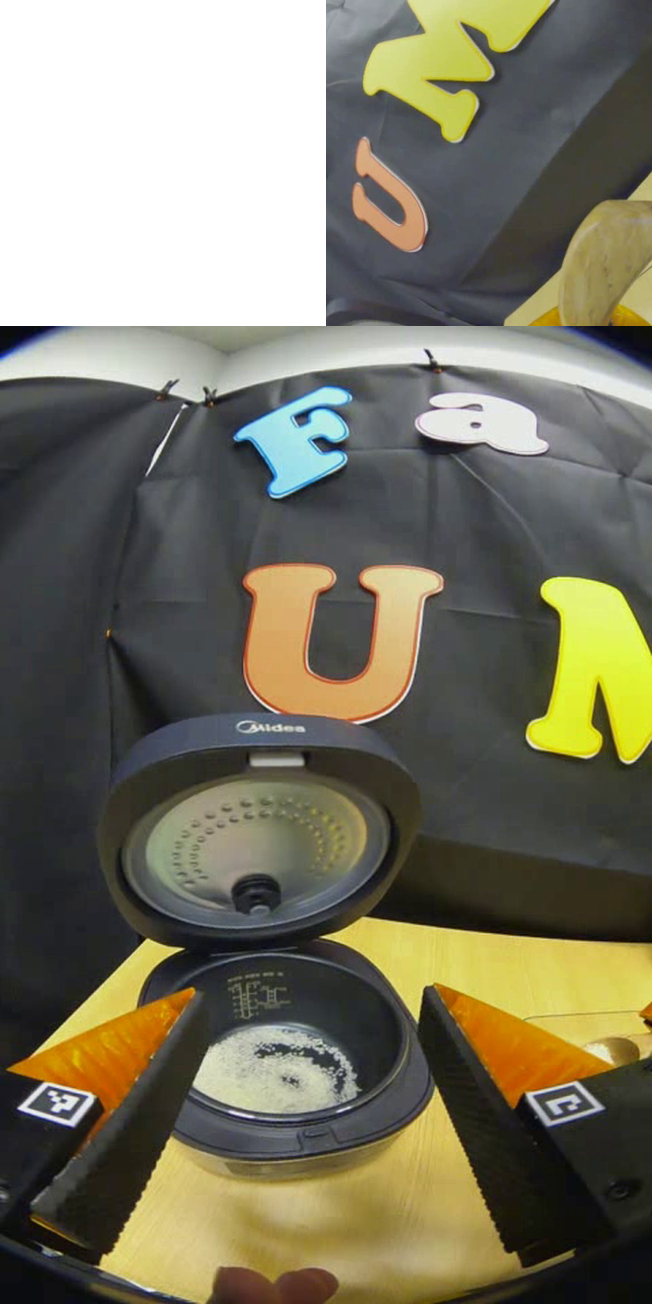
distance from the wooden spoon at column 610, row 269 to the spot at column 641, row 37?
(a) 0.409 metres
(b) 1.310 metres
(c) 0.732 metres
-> (a) 0.409 metres
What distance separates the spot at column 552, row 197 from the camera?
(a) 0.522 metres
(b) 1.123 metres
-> (a) 0.522 metres
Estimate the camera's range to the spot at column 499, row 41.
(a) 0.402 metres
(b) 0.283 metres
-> (a) 0.402 metres
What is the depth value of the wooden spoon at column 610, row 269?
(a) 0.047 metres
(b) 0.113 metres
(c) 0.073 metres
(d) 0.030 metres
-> (c) 0.073 metres
